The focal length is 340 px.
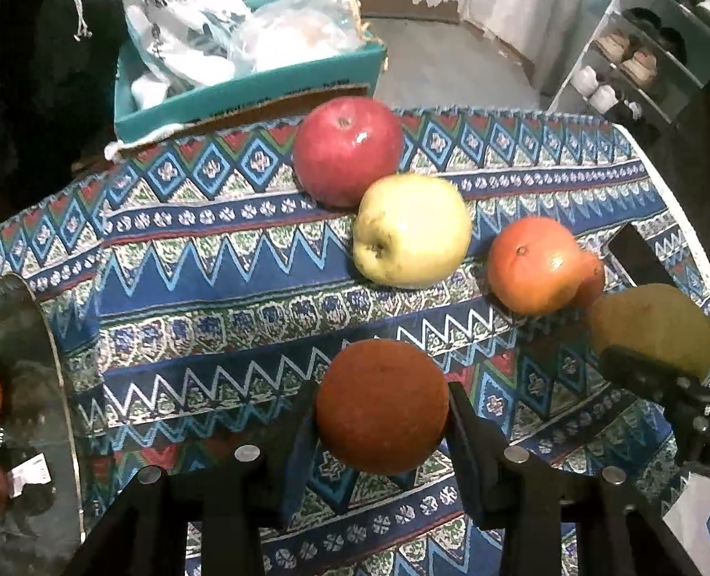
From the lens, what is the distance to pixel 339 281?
0.698 ft

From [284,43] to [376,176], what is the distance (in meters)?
0.313

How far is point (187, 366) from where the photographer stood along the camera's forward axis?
161 mm

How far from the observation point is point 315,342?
191 mm

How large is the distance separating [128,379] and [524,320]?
0.257 metres

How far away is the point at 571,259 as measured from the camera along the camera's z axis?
0.597 feet

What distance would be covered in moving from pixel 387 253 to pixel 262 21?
0.384 m

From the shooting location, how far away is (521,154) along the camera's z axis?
28.2 cm

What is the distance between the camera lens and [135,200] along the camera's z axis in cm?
18.9

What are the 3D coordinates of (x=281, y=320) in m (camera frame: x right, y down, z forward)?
(-0.043, 0.019, 0.193)

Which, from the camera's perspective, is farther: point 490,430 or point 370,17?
point 370,17

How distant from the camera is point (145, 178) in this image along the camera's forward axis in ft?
0.646

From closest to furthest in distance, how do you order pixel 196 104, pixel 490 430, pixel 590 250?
pixel 490 430 → pixel 590 250 → pixel 196 104

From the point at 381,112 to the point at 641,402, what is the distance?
29.9 centimetres

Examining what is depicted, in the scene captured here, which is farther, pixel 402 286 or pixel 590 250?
pixel 590 250

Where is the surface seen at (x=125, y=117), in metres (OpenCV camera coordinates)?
(-0.256, -0.189, 0.276)

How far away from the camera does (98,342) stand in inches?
5.94

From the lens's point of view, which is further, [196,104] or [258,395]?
[196,104]

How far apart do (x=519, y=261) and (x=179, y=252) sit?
0.208 m

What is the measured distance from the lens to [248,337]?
0.591 ft

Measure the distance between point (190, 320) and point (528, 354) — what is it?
0.218m

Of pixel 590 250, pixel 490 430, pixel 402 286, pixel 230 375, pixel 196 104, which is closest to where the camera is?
pixel 490 430

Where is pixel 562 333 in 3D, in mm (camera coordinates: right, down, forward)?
(158, 34, 222)
